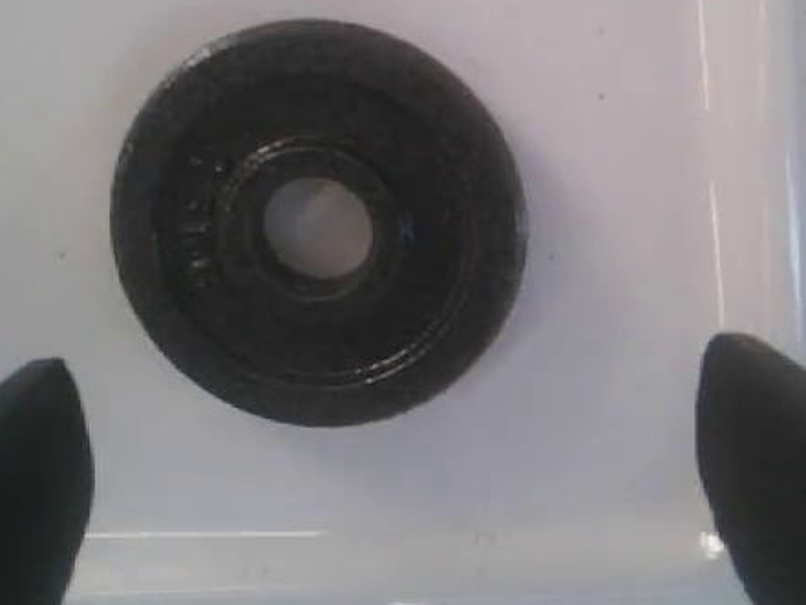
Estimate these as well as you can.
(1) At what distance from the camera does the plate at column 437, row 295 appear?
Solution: 19.9 cm.
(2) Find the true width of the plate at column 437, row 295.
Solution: 9.3 cm.
